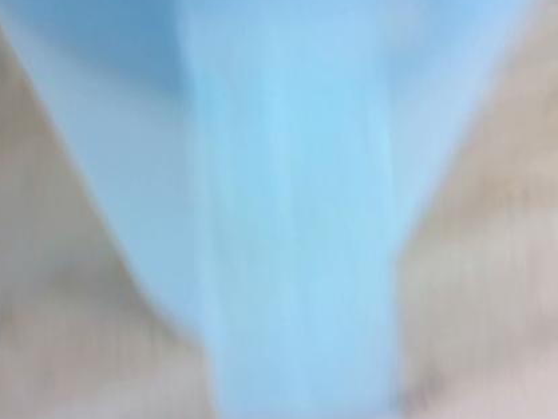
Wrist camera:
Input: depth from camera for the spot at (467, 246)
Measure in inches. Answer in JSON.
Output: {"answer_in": 14.7}
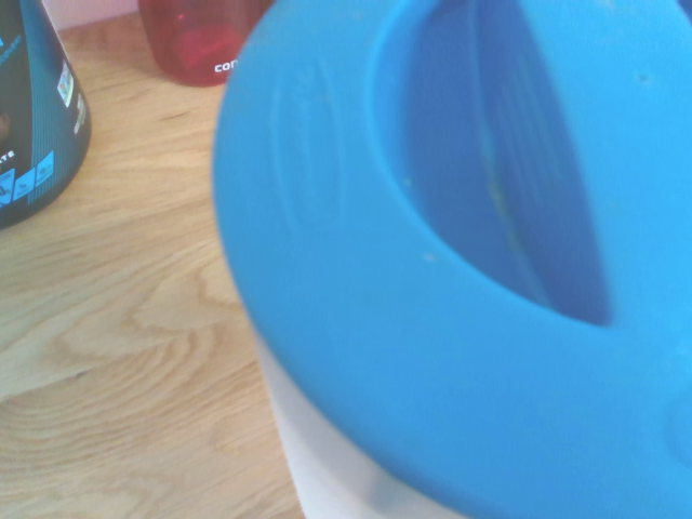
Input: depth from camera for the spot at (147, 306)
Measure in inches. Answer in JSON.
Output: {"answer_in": 13.4}
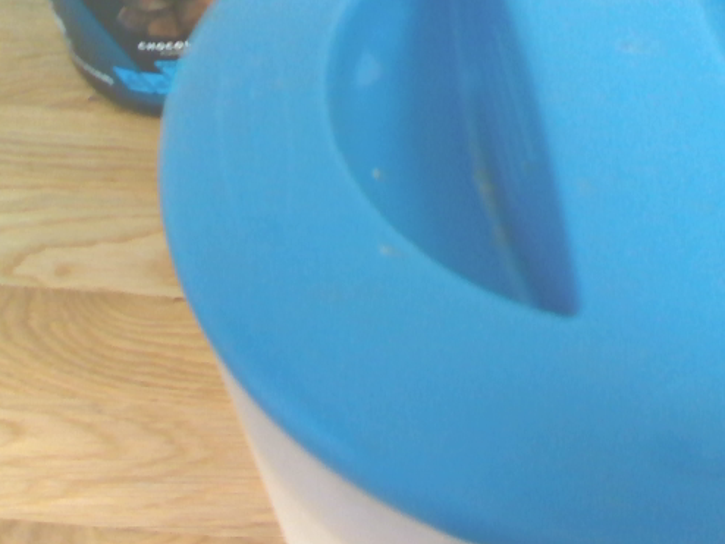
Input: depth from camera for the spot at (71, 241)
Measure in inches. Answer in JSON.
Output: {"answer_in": 14.9}
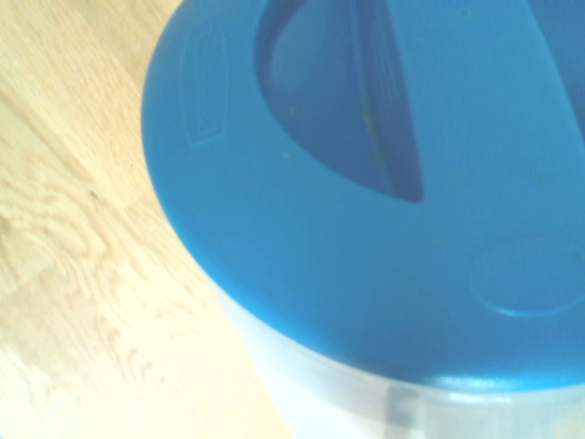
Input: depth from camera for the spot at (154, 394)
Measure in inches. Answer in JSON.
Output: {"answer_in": 14.0}
